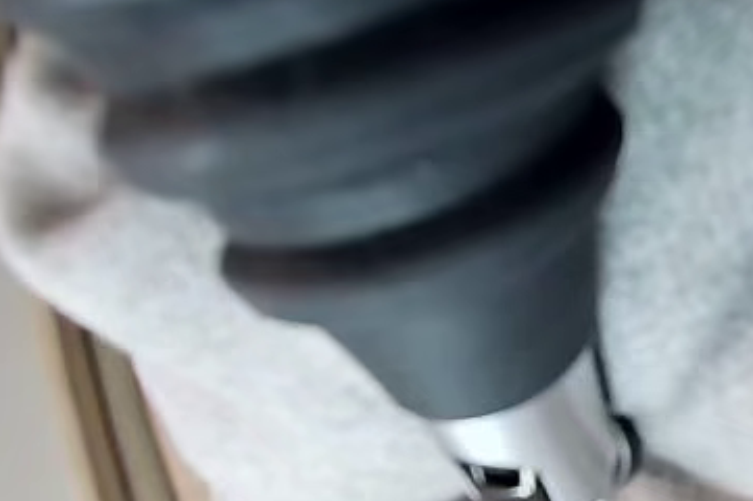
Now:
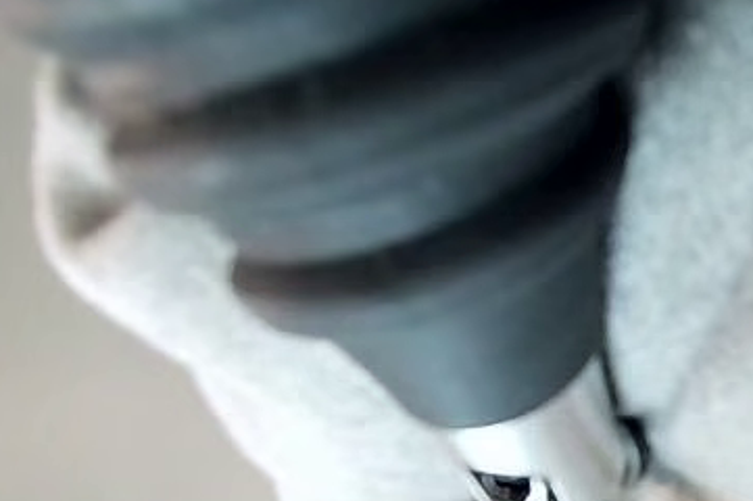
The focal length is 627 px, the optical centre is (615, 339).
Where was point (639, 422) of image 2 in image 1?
moved
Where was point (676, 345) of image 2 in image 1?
moved
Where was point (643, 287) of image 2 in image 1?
moved
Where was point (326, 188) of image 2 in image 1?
moved
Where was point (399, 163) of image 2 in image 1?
moved
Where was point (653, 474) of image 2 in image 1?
moved
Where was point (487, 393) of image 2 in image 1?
moved
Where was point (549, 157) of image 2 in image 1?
on the gripper
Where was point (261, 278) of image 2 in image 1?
on the gripper
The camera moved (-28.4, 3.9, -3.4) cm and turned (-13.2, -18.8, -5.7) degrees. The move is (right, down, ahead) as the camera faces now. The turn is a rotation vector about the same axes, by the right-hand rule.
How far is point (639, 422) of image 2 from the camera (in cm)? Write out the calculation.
In image 1: it moved, so can't triangulate
Depth ≈ 9.6 cm
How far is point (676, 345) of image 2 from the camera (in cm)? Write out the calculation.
In image 1: it moved, so can't triangulate
Depth ≈ 8.3 cm
